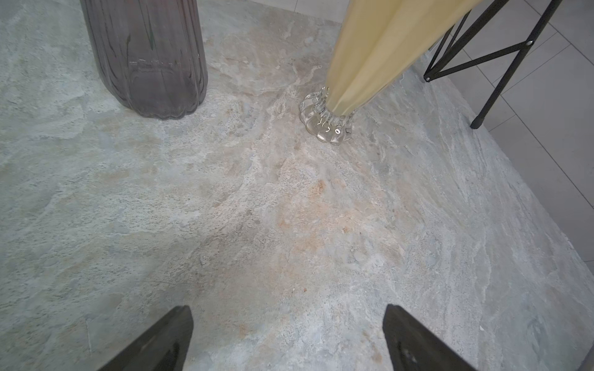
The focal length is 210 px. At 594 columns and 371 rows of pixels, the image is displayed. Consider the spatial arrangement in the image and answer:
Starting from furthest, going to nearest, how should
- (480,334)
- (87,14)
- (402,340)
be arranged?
(480,334), (87,14), (402,340)

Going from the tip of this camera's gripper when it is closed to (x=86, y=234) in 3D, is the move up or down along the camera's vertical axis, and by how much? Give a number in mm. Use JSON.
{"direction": "up", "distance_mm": 20}

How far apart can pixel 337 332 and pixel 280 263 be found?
0.080 m

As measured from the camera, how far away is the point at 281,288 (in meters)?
0.198

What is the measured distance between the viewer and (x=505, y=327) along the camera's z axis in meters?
0.266

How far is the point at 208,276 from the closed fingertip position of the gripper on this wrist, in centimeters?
11.3

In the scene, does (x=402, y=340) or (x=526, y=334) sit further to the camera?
(x=526, y=334)

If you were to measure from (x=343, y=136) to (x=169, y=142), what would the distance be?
0.734ft

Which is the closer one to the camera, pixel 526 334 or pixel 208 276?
pixel 208 276

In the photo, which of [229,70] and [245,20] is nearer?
[229,70]

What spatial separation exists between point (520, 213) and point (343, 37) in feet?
1.514

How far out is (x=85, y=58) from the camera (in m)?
0.231

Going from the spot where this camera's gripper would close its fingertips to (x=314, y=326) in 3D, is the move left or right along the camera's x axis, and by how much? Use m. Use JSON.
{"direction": "right", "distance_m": 0.024}

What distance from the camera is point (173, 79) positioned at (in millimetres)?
200

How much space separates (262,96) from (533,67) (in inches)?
27.18

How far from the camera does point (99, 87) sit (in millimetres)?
222

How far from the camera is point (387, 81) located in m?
0.224

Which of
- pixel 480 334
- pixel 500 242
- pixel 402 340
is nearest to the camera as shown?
pixel 402 340

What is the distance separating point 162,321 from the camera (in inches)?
3.06

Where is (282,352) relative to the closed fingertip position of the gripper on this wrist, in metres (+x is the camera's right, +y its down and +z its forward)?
(-0.005, 0.076, 0.081)

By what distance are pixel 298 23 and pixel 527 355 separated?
59.9cm

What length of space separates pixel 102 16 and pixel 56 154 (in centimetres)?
11.6

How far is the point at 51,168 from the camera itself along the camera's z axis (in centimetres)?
17.7

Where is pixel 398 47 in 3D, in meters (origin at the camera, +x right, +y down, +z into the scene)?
(0.099, -0.124, 0.187)

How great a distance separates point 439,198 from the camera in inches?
13.06

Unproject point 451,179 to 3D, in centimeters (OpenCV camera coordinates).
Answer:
(28.6, -2.3, 36.5)

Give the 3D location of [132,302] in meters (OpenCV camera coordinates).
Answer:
(-0.119, 0.078, 0.159)
